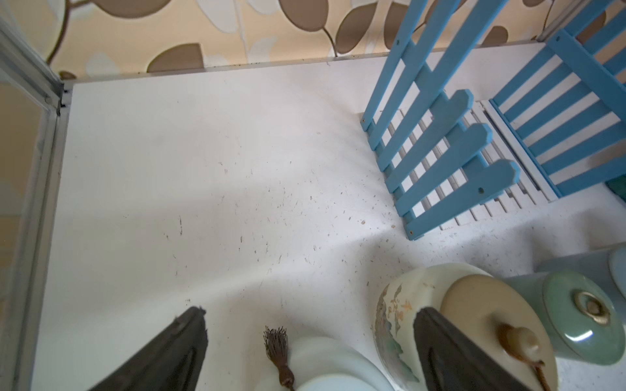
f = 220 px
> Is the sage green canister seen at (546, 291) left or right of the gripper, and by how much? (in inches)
Right: 9.4 in.
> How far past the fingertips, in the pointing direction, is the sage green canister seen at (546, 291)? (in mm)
94 mm.
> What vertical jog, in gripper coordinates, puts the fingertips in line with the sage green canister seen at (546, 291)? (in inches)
Down: 3.7 in.
